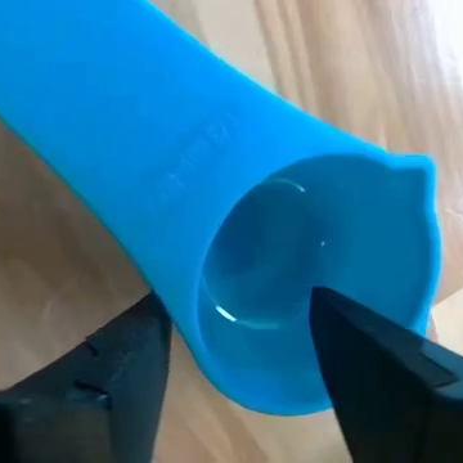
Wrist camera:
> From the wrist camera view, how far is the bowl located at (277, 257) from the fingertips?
From the fingertips, the distance to the bowl located at (277, 257) comes to 1.9 cm.
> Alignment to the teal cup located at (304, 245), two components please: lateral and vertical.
To center the teal cup located at (304, 245) on the tool axis, the gripper moves 1.7 cm right and 1.0 cm up.
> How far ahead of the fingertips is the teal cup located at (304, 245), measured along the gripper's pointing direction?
The approach depth from the fingertips to the teal cup located at (304, 245) is about 1.5 cm.
